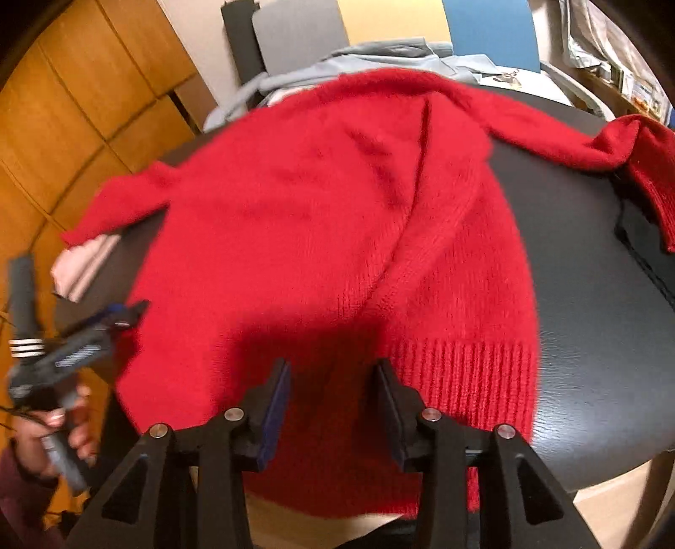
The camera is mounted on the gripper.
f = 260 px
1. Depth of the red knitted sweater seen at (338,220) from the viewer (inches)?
It's roughly 7.5 in from the lens.
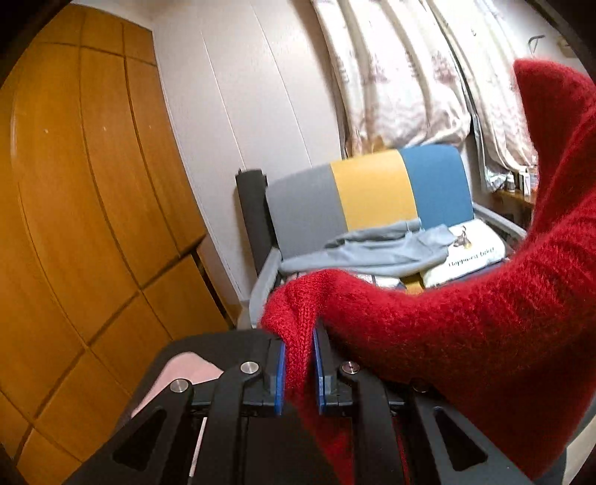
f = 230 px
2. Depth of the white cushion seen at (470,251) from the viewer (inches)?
It's roughly 31.7 in from the lens.
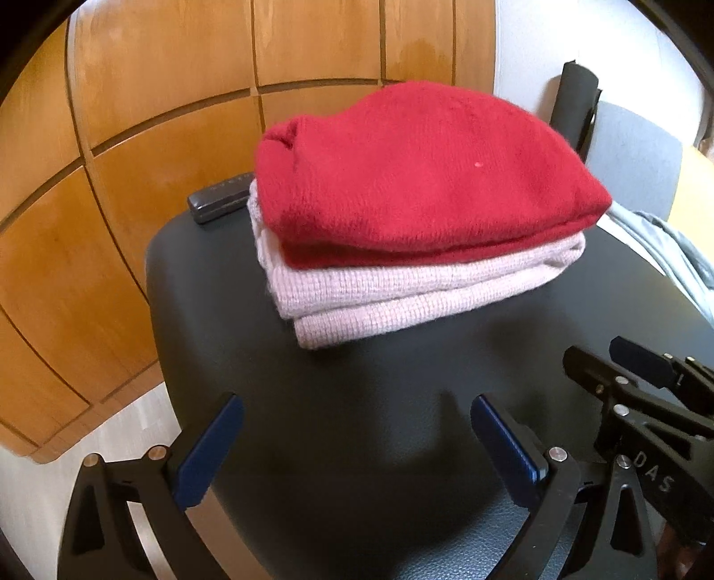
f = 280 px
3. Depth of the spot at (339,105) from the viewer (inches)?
It's roughly 22.3 in from the lens.
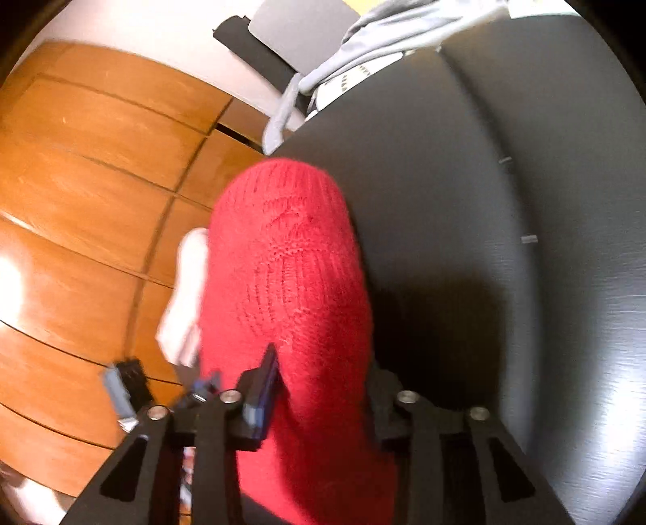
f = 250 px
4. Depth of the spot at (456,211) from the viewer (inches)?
It's roughly 5.3 in from the lens.
